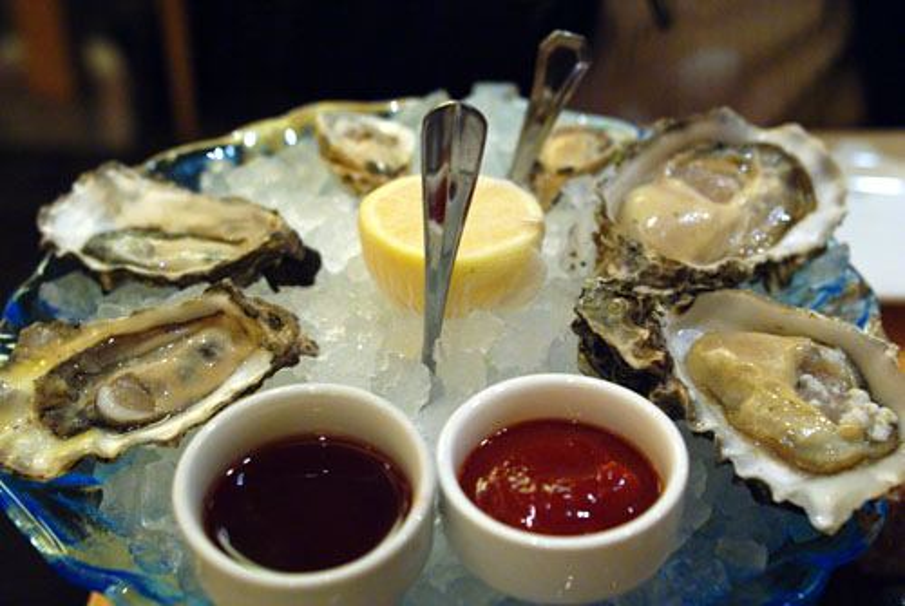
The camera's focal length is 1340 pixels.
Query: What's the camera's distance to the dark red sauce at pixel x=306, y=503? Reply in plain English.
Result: Around 0.335 m.
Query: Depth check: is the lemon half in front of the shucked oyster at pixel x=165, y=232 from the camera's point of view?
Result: Yes
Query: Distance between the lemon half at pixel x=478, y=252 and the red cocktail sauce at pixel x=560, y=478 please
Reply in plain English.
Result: That's roughly 0.090 m.
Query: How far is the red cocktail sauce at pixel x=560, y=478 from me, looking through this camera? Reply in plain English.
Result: It's roughly 0.338 m from the lens.
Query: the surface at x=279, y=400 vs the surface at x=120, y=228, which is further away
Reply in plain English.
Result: The surface at x=120, y=228 sits farther back.
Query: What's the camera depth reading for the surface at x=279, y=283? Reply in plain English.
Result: It's about 0.433 m away.
